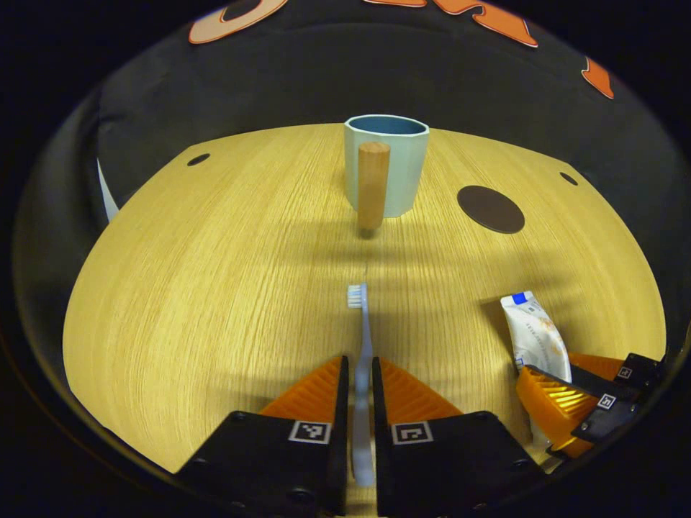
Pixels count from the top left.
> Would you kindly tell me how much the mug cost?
Sorry, the photo can't tell me that.
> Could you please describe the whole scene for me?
A light blue mug with a wooden handle stands on a wood-grain table, with a toothbrush in front of it between two orange and black gripper fingers. On the right, another orange and black gripper is at a white tube with a blue end. Behind the table is a dark cloth backdrop with parts of large orange shapes along the top.
> What's the distance between pixel x=435, y=176 and the wooden desktop at pixel x=201, y=288?
31.0 centimeters.
> Compute the depth of the wooden desktop at pixel x=201, y=288 in camera coordinates.
18.5 centimeters.
> which one is more distant pixel x=435, y=176 or pixel x=442, y=133
Pixel x=442, y=133.
> How far from the camera would you say the toothbrush at pixel x=363, y=374 is?
13.3 centimeters.
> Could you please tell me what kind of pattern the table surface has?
A light wood grain.
